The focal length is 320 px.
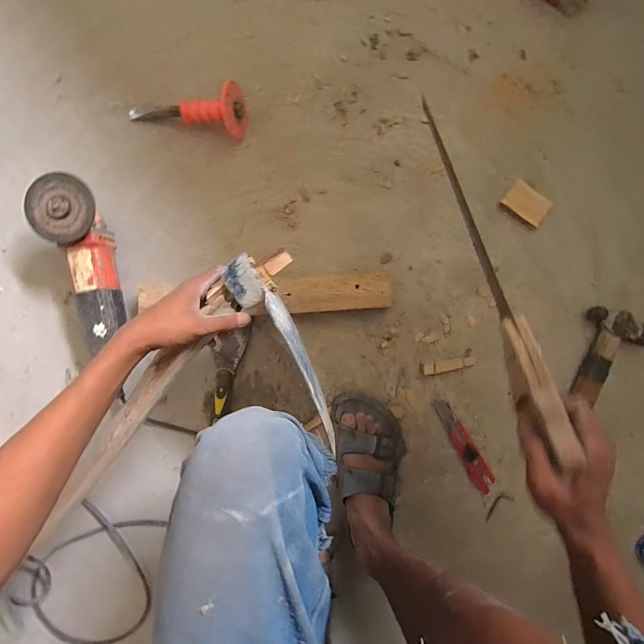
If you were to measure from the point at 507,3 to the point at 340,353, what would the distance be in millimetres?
657

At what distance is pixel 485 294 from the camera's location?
0.560m

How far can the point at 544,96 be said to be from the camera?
1.802 feet

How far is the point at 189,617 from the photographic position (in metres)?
0.244

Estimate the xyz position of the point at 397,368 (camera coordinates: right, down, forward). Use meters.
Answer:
(0.131, 0.081, 0.559)

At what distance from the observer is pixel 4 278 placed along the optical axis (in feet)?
1.808

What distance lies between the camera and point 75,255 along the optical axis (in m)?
0.487

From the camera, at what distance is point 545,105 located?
550 mm

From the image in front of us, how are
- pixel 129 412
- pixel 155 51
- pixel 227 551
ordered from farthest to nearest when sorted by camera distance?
1. pixel 155 51
2. pixel 129 412
3. pixel 227 551

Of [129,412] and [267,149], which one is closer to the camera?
[129,412]

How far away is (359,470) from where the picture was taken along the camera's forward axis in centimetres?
50.0

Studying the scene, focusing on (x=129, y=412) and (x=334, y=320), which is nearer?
(x=129, y=412)

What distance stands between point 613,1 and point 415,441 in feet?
2.762

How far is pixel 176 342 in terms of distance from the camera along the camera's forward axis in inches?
14.47

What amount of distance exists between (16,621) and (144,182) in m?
0.774

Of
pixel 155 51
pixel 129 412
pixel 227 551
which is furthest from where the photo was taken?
pixel 155 51

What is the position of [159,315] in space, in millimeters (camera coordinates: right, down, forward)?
(-183, -8, 362)

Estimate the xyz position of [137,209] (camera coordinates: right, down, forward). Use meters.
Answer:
(-0.318, -0.193, 0.551)

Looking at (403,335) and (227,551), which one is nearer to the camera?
(227,551)

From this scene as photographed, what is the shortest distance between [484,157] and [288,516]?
61.8 cm

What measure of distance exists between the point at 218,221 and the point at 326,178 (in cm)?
20.2

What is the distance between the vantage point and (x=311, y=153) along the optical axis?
1.808 ft

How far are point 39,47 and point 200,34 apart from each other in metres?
0.271
